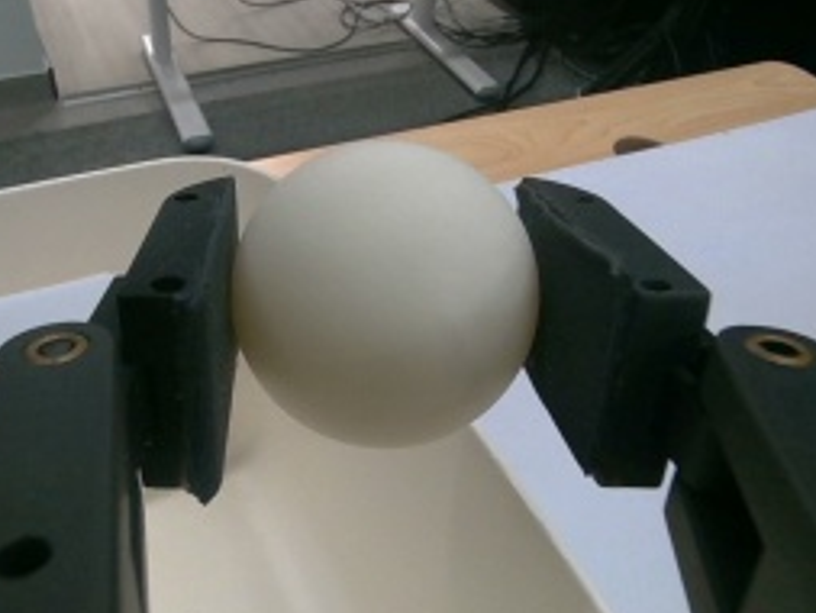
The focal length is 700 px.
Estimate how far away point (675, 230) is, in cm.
44.4
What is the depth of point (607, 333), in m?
0.085
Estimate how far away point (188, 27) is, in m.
2.039
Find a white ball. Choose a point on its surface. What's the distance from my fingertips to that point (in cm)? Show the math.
Where the fingertips would meet: pixel (362, 266), depth ≈ 10.8 cm
White ball: pixel (385, 298), depth ≈ 9.6 cm
Forward = object depth - fingertip depth = 9.6 - 10.8 = -1.2 cm
Right of the fingertips ≈ 0.3 cm
Down from the fingertips ≈ 0.5 cm
Total distance = √(forward² + right² + down²) = √((-1.2)² + 0.3² + 0.5²) = 1.3 cm
